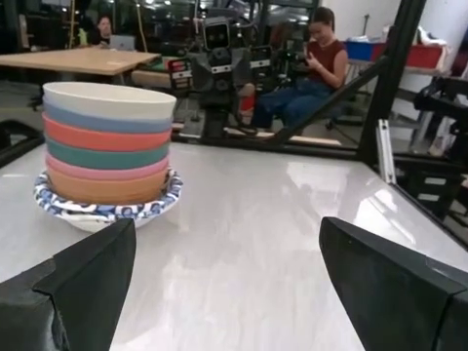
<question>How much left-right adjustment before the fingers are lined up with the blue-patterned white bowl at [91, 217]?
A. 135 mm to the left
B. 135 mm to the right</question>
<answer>A</answer>
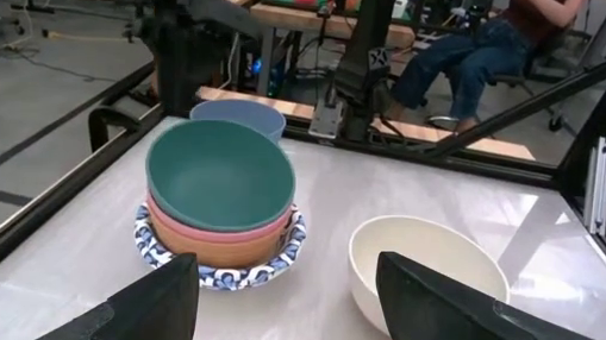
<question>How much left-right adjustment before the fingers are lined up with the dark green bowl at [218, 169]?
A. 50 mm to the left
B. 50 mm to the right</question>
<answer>A</answer>
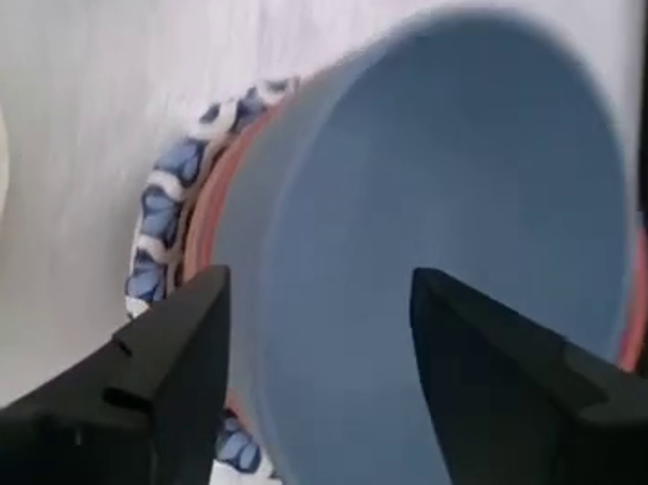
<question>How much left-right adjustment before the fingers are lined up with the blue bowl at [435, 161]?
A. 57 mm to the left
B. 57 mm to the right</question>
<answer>B</answer>
